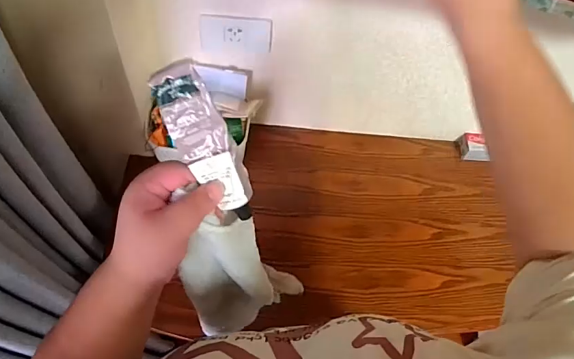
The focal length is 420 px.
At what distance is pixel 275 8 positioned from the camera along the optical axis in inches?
24.81

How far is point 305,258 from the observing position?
0.784 m

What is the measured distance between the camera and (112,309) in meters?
0.312

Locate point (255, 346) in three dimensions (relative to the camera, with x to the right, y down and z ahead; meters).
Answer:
(-0.030, 0.149, 0.352)

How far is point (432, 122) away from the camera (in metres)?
0.835

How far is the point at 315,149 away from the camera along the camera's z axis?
90.7 cm

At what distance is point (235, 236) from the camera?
0.381 meters

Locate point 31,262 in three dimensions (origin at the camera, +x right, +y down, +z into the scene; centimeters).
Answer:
(-35.9, 12.8, 50.2)

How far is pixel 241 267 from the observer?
1.319ft

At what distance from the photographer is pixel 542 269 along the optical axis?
0.283 m

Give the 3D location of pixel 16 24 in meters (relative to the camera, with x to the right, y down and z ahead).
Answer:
(-0.432, -0.220, 0.523)

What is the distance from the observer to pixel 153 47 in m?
0.723
